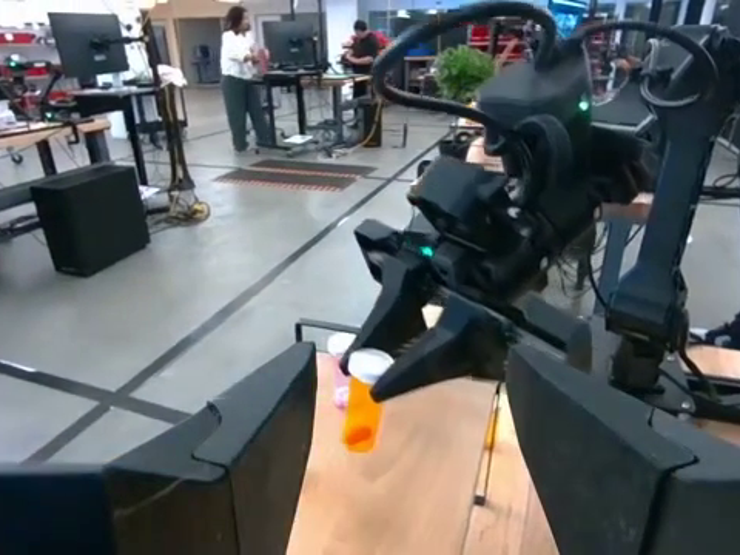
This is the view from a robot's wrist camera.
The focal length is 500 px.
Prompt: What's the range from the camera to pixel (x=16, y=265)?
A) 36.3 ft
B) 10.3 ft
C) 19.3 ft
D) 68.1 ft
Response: B

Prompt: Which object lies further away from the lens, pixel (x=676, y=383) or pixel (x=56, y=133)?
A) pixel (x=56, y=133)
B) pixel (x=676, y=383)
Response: A

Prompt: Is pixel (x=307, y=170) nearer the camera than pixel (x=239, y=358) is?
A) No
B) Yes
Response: A

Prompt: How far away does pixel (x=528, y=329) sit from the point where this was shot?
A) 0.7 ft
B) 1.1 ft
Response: B

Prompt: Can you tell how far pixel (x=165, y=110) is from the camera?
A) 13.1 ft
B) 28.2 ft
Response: A

